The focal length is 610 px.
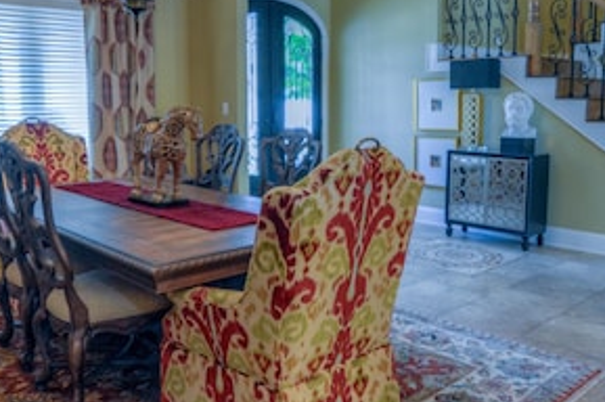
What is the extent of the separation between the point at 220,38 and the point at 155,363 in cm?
342

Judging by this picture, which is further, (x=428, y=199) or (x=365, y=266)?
(x=428, y=199)

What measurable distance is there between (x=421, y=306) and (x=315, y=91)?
13.1 feet

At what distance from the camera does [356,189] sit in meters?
1.82

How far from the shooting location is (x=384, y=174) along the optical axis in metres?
1.89

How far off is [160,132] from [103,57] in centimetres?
261

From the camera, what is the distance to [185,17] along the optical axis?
19.2 ft

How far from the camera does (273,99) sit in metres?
7.03

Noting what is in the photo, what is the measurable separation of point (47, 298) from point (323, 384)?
128 cm

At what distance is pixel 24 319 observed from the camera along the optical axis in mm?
2875

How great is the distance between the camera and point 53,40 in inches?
199

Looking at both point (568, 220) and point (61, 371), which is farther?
point (568, 220)

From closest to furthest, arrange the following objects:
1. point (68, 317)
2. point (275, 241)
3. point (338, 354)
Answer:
point (275, 241)
point (338, 354)
point (68, 317)

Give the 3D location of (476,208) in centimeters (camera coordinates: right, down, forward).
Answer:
(161, 5, 565)

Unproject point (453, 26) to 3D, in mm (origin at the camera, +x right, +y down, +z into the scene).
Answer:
(1594, -1862, 6328)

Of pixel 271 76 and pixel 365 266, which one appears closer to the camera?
pixel 365 266

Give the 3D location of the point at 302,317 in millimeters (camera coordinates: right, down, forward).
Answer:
(0, 346, 1867)

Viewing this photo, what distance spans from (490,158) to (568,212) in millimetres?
846

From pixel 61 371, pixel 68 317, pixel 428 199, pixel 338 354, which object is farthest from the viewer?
pixel 428 199

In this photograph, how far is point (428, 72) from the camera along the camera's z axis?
630 centimetres

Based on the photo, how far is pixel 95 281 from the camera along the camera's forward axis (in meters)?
2.75

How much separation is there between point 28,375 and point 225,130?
6.47 ft

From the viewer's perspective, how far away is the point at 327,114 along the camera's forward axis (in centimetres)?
730
